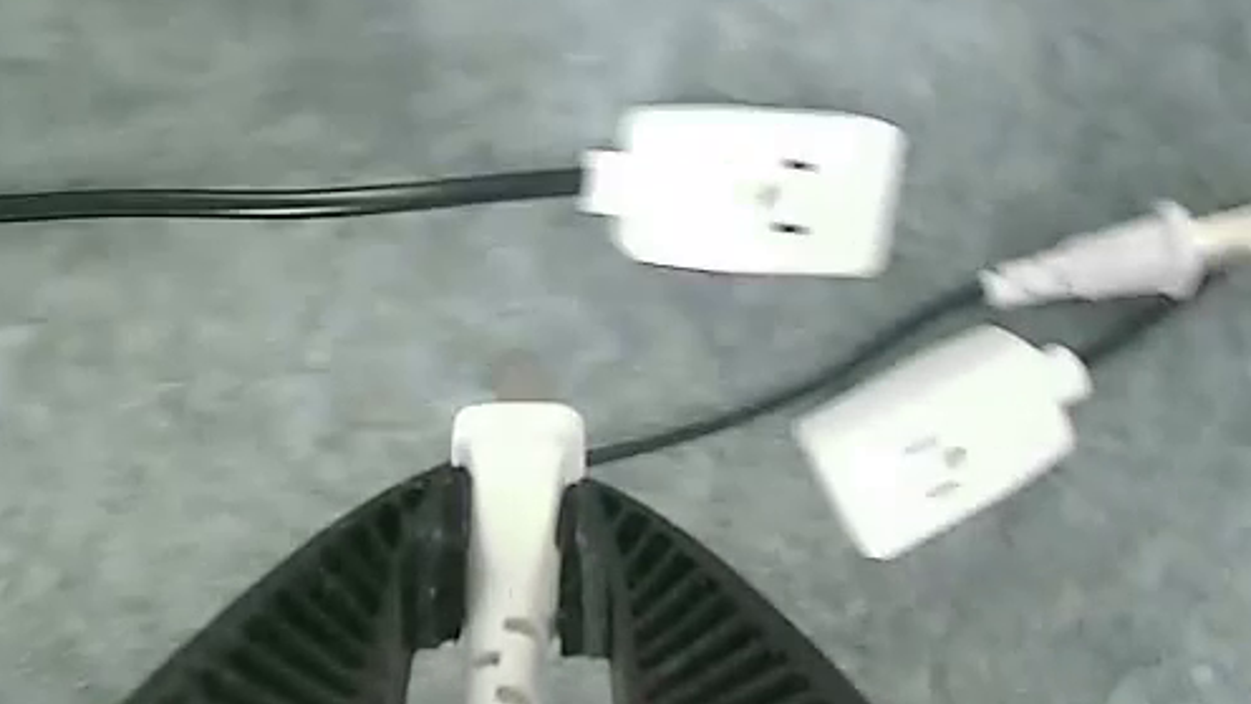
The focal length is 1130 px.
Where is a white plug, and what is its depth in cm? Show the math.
Location: (709, 187)
Opposite edges: (586, 180), (896, 199)
Apparent size = √((896 − 586)² + (199 − 180)²) = 311 px
Real size ≈ 6.0 cm
Depth = focal length × real size / apparent size = 1130 × 6.0 / 311 = 21.8 cm
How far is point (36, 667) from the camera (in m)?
0.256
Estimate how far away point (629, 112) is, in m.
0.227
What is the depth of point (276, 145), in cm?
22.4
